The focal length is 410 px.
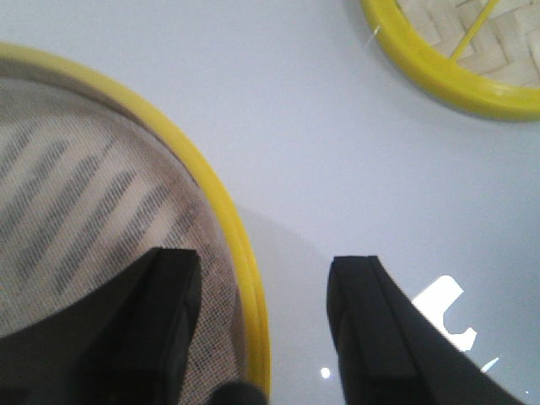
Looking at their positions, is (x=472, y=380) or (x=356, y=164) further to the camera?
(x=356, y=164)

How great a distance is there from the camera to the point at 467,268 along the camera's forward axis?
262 millimetres

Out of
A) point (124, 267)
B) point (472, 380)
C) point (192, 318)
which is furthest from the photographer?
point (124, 267)

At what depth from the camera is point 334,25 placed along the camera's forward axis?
0.299 m

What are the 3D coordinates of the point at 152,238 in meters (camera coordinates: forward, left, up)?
(0.215, 0.061, -0.028)

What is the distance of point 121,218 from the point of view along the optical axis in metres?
0.214

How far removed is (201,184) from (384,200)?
13.1 cm

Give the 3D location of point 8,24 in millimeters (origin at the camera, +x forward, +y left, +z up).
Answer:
(288, 182, 110)

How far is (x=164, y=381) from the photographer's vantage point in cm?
7.3

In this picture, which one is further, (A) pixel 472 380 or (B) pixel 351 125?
(B) pixel 351 125

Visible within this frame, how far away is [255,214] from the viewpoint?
264 mm

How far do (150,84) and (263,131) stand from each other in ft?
0.274

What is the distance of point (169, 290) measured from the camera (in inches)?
3.67

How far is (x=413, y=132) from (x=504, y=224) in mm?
83

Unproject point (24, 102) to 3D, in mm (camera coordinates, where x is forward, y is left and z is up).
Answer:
(211, 125, 41)

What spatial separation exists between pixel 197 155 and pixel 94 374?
136 millimetres

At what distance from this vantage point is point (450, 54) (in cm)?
27.2

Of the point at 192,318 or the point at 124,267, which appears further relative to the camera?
the point at 124,267

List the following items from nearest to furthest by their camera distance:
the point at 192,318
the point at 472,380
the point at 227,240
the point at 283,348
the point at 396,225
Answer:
1. the point at 472,380
2. the point at 192,318
3. the point at 227,240
4. the point at 283,348
5. the point at 396,225

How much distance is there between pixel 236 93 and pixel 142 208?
0.111m

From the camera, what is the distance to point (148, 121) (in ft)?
0.643

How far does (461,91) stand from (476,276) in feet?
0.388

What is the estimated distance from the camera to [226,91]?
0.284 metres
